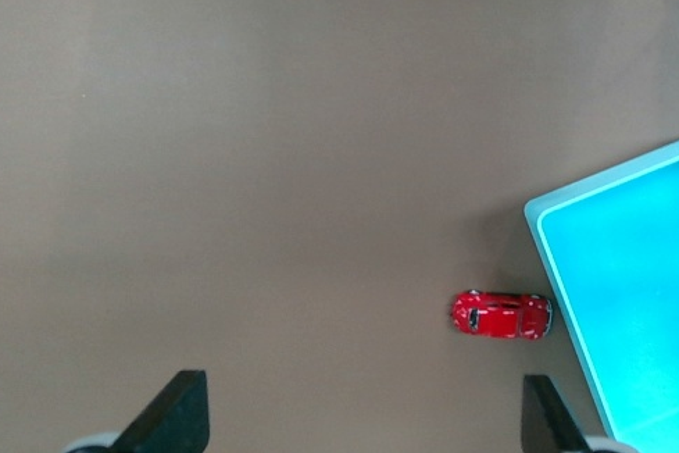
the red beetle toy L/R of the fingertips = right
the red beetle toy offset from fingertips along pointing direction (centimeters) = 39.8
